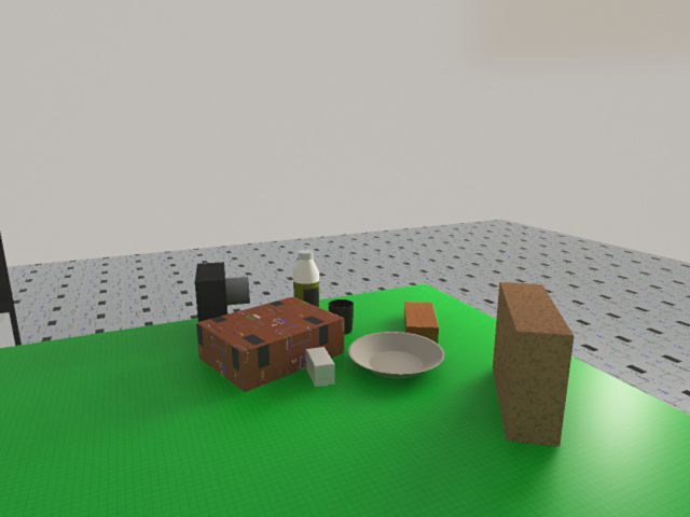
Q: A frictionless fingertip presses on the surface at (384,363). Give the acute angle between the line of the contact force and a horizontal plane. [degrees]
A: 90
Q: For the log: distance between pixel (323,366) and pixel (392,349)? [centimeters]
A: 16
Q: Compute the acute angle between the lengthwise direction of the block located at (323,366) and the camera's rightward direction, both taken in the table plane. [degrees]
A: 73
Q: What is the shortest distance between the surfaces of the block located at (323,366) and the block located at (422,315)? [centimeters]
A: 17
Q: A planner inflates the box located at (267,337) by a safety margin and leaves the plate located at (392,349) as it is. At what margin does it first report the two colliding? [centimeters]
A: 2
